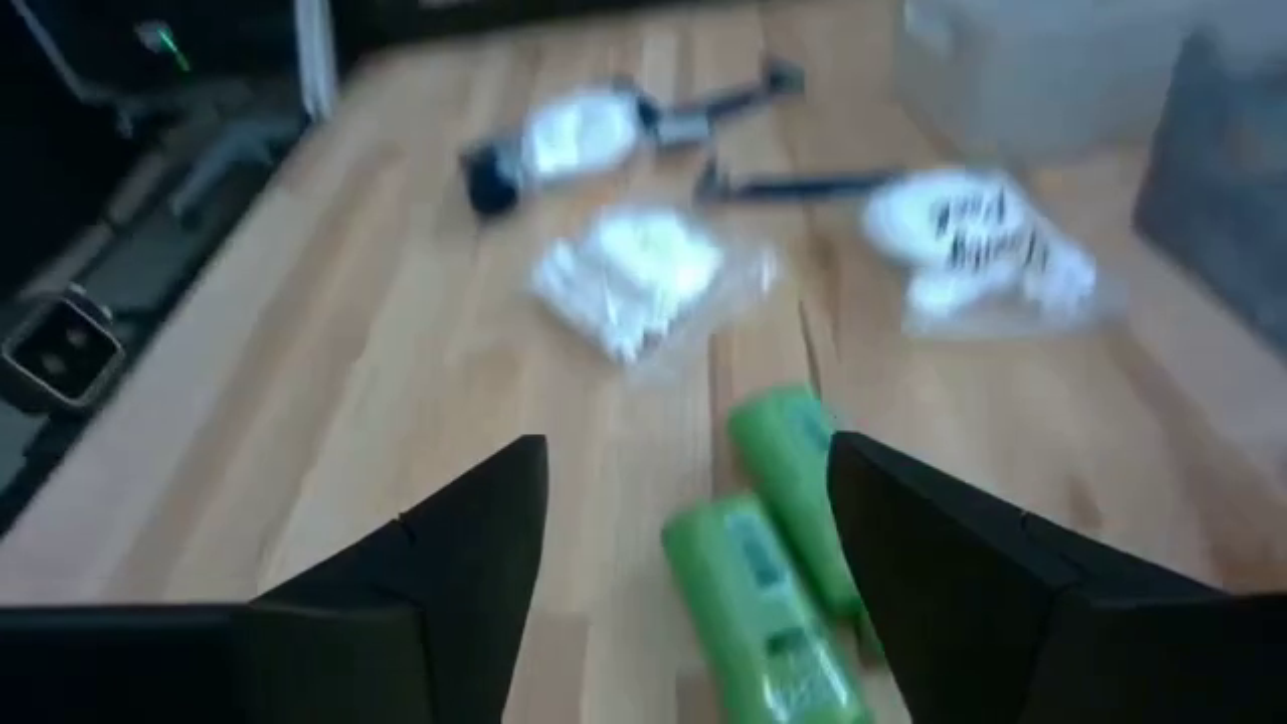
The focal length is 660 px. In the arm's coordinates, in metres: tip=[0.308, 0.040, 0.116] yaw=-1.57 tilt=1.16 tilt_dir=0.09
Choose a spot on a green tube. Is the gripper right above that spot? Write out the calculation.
Green tube: pixel (775, 660)
Going straight down, the gripper lands at: (755, 688)
Offset right in the image ≈ 0.006 m
Offset up in the image ≈ 0.007 m
Image right, in the arm's axes = (cos(yaw), sin(yaw)) = (cos(-1.57), sin(-1.57)) = (0.001, -1.000)
Image up, in the arm's axes = (-sin(yaw), cos(yaw)) = (1.000, 0.001)
Move = offset right · image right + offset up · image up = 0.006 · (0.001, -1.000) + 0.007 · (1.000, 0.001) = (0.007, -0.006) m
New position = tip + move = (0.308, 0.040) + (0.007, -0.006) = (0.315, 0.034) m
Distance to move = √(0.007² + (-0.006)²) = 0.009 m
Lined up (within 0.02 m)? 0.009 < 0.02, so yes
